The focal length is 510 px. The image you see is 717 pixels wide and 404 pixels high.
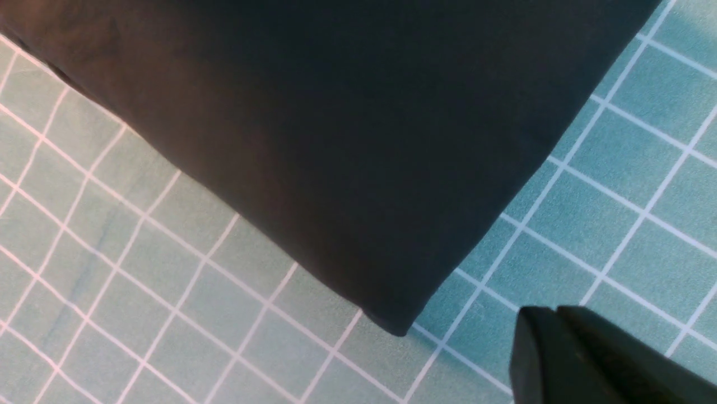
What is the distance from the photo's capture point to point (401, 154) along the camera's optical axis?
279 millimetres

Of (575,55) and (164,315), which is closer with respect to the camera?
(575,55)

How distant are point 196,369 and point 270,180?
13.0 centimetres

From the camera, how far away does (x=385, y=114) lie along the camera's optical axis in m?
0.28

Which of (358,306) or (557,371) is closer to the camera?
(557,371)

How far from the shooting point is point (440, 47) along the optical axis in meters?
0.27

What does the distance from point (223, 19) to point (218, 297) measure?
0.550ft

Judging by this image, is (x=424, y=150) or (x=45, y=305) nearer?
(x=424, y=150)

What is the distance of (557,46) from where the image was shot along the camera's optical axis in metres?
0.26

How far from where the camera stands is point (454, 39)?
27.3 cm

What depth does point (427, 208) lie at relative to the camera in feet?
0.91

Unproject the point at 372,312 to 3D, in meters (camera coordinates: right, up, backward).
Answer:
(0.002, -0.056, -0.282)

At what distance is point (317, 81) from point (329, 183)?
0.06 m

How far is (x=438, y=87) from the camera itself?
0.899 ft

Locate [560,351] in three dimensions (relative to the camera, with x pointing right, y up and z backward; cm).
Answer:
(3.4, -2.5, -9.0)

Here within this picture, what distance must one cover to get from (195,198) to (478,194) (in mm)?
179

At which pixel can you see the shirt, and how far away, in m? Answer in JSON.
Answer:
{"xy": [335, 141], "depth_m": 0.287}

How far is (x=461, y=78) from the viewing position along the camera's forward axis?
27.2cm
